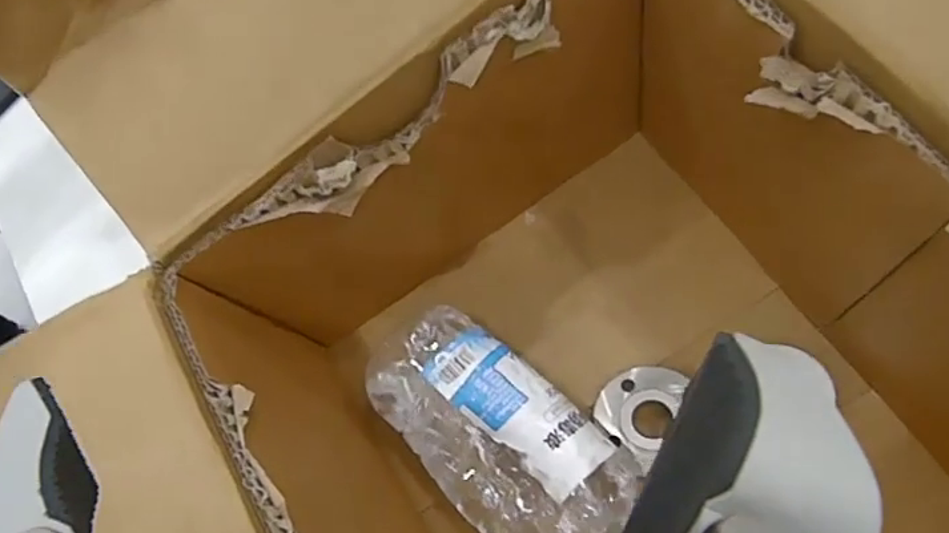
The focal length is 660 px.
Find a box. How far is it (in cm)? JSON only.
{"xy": [905, 85], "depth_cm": 17.7}
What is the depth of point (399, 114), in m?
0.258
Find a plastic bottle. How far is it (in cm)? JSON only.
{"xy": [515, 456], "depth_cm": 29.8}
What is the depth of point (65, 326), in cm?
25.4
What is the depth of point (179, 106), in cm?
25.9
